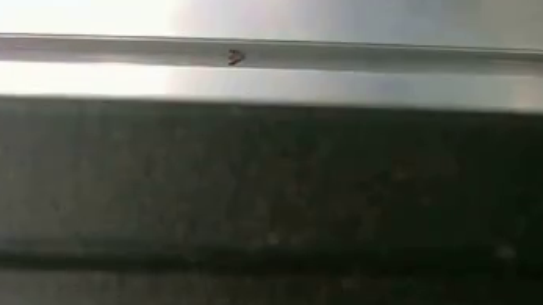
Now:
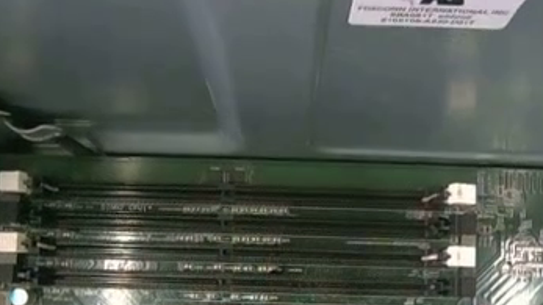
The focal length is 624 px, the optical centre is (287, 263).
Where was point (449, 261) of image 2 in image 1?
out of view
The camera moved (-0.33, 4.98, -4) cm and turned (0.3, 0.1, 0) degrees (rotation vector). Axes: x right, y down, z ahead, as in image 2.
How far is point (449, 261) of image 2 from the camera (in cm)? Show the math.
In image 1: out of view, so can't triangulate
Estimated depth ~ 20.2 cm
